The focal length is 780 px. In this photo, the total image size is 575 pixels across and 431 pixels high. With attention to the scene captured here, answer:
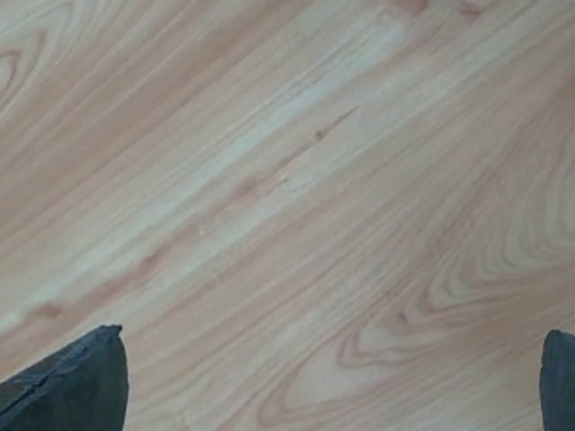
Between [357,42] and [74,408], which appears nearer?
[74,408]

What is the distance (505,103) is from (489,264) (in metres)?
0.06

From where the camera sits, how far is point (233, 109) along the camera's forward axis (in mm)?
338

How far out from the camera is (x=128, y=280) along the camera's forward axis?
348 mm

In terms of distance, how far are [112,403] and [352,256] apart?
18.2 centimetres

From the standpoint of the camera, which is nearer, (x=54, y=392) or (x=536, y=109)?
(x=54, y=392)

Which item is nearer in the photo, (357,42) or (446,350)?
(446,350)

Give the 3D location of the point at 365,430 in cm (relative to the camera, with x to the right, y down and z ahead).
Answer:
(3.1, 8.5, 30.2)

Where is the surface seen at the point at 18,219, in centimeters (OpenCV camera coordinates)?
(-12.5, 0.2, 37.3)

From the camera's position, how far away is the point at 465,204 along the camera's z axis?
29.7 cm

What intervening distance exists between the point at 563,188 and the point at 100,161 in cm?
20.2

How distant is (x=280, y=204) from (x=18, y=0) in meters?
0.17

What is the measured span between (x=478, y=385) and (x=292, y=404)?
0.249 feet

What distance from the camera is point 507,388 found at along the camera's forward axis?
11.20 inches

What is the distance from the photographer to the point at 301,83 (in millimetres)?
327

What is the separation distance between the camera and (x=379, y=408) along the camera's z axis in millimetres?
301

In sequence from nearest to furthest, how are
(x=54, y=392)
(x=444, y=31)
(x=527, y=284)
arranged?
1. (x=54, y=392)
2. (x=527, y=284)
3. (x=444, y=31)

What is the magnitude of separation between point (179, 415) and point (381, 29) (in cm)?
18.2

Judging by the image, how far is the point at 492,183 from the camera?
29.4 centimetres

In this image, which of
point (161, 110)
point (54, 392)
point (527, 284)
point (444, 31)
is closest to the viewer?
point (54, 392)

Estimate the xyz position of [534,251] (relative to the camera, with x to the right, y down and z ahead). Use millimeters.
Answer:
(93, 14, 286)

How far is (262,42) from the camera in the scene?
33.6cm

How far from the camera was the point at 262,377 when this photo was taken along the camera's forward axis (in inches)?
12.62
